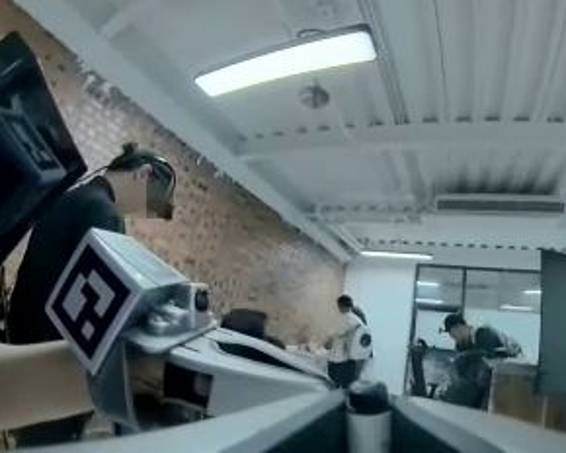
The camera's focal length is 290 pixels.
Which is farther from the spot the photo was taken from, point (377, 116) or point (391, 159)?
point (391, 159)
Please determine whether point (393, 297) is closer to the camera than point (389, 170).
no
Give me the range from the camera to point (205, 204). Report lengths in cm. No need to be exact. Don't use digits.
two hundred ninety-four centimetres
